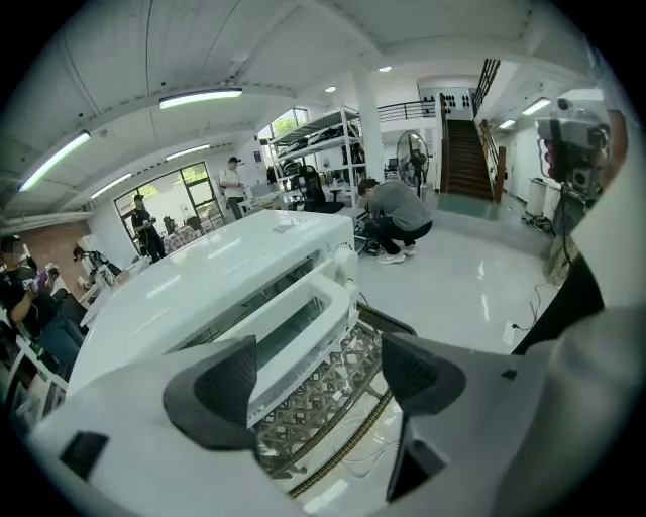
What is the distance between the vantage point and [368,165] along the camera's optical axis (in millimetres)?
2359

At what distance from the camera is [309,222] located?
0.210 metres

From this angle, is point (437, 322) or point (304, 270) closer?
point (304, 270)

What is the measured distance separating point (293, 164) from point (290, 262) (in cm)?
386.8

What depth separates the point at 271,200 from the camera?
3279mm

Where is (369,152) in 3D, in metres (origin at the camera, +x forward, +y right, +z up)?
(2.245, 0.827, 1.862)

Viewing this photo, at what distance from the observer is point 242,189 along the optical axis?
3162 millimetres

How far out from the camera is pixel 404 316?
100.6cm

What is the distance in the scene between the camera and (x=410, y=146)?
168.3 centimetres

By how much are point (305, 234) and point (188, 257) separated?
19.2 centimetres

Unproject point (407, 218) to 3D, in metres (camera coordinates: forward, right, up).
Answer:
(1.296, 0.801, 0.396)

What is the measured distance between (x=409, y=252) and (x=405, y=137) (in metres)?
1.820

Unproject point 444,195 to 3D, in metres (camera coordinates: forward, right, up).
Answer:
(3.368, 3.406, 1.817)

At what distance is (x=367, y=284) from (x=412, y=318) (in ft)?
1.769

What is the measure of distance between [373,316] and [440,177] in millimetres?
4850

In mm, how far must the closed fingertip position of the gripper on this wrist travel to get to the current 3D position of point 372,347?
269

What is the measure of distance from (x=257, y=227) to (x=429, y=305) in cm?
131.7

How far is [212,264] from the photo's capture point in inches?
6.16

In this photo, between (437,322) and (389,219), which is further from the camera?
(389,219)

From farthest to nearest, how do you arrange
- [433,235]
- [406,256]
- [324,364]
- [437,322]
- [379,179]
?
1. [379,179]
2. [433,235]
3. [406,256]
4. [437,322]
5. [324,364]

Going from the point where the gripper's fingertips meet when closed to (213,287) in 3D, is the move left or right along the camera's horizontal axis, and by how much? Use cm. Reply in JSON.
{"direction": "left", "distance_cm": 10.4}

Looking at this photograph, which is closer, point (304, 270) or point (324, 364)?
point (304, 270)

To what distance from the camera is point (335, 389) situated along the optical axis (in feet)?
0.808

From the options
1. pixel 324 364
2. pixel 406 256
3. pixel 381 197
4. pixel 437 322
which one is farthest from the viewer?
pixel 406 256

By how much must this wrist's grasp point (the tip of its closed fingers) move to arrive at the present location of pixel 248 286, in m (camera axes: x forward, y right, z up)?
(0.012, -0.070, 0.032)

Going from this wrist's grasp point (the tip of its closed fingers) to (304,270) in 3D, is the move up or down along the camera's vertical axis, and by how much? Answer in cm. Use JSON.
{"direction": "up", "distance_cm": 4.1}

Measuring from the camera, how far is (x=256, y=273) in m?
0.127
